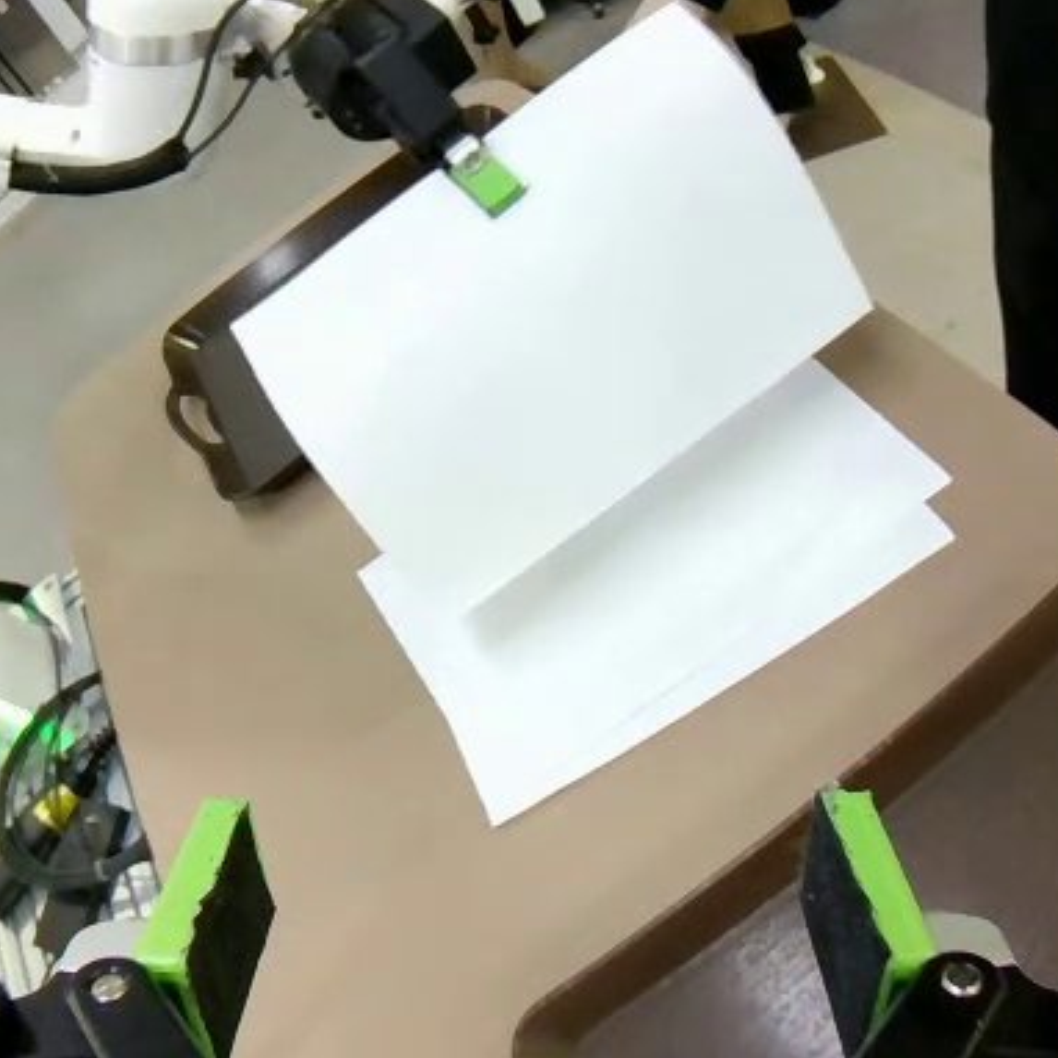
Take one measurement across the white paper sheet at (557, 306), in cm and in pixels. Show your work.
Physical size ≈ 15.5 cm
Edges: (492, 219), (671, 459)
Size in pixels = √((671 - 492)² + (459 - 219)²) = 299 px
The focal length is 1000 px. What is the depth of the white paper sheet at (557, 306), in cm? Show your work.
Distance = focal length · physical size / size in pixels = 1000 · 15.5 / 299 = 51.8 cm
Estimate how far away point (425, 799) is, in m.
0.56
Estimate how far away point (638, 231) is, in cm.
49.1
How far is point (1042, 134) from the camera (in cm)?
61.1
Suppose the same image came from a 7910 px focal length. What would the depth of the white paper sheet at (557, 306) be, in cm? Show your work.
Distance = focal length · physical size / size in pixels = 7910 · 15.5 / 299 = 410.1 cm
